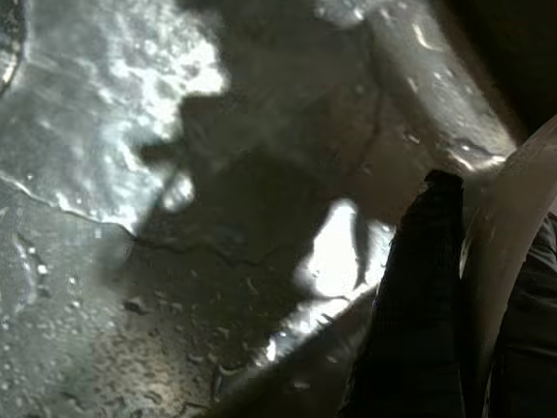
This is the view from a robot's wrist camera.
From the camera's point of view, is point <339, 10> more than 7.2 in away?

yes

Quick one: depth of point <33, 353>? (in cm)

37.5 cm

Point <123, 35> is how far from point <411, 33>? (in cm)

14.8 cm

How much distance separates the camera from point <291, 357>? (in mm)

371 mm

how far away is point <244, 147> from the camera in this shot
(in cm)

35.5 cm

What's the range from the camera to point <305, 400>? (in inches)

14.7 in

